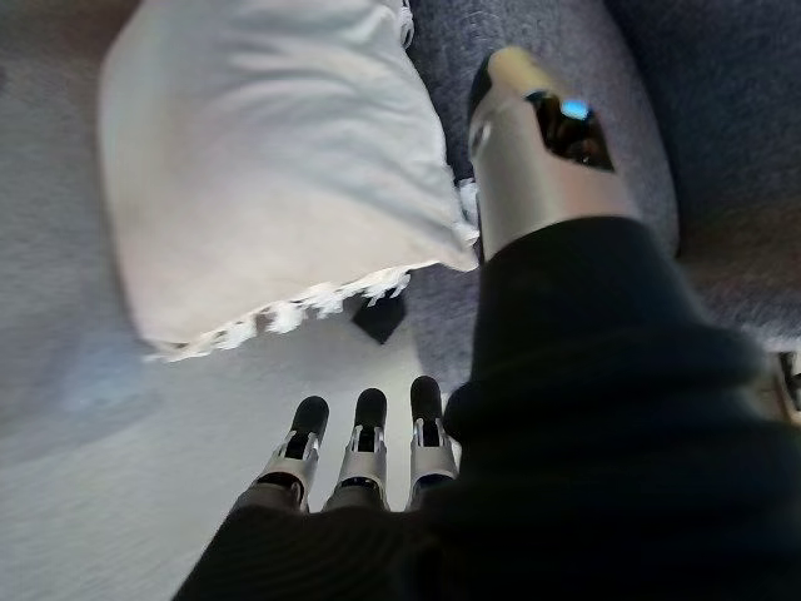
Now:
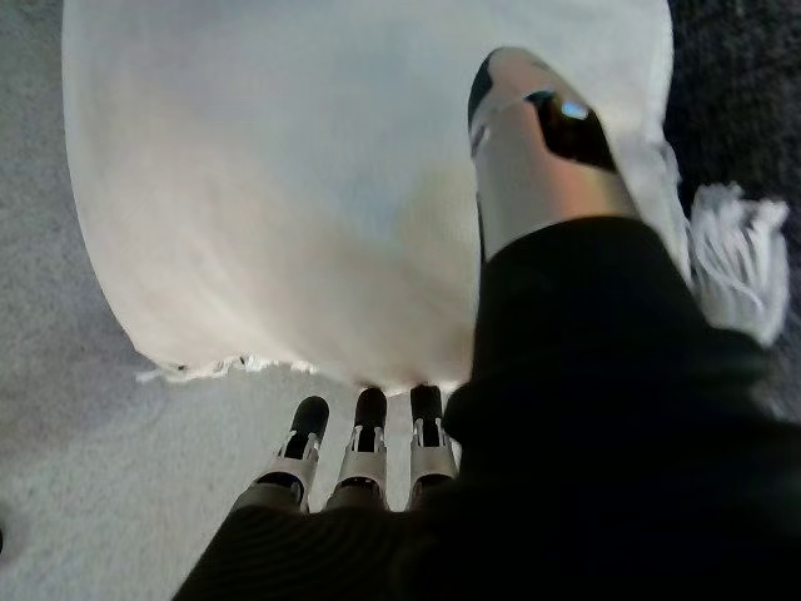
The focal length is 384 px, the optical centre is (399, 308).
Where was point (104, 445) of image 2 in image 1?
[125, 413]
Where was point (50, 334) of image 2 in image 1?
[74, 332]
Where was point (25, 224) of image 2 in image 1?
[47, 252]
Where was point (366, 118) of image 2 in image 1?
[343, 166]
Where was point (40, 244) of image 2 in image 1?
[60, 266]
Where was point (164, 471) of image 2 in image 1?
[173, 430]
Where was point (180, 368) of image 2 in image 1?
[177, 351]
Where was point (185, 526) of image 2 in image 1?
[194, 471]
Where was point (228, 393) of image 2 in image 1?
[213, 369]
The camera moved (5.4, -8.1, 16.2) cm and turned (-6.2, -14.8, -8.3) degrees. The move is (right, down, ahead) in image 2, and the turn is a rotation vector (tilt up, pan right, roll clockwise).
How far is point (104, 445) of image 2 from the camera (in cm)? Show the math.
Match in image 1: (125, 413)
Lens distortion: small
Without the rotation = (125, 413) rotated by (6.2, 14.8, 8.3) degrees = (250, 331)
Disparity in x = 250 − 104 = 146 px
Pixels from centre = 250 − 399 = -149 px
Depth = (focal length × move right − pixels from centre × move ahead) / disparity = (384 × 5.4 − (-149) × 16.2) / 146 = (2073.6 − (-2413.8)) / 146 = 4487.4 / 146 = 30.7 cm
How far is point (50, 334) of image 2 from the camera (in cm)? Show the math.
Match in image 1: (74, 332)
Lens distortion: small
Without the rotation = (74, 332) rotated by (6.2, 14.8, 8.3) degrees = (218, 256)
Disparity in x = 218 − 50 = 168 px
Pixels from centre = 218 − 399 = -181 px
Depth = (focal length × move right − pixels from centre × move ahead) / disparity = (384 × 5.4 − (-181) × 16.2) / 168 = (2073.6 − (-2932.2)) / 168 = 5005.8 / 168 = 29.8 cm
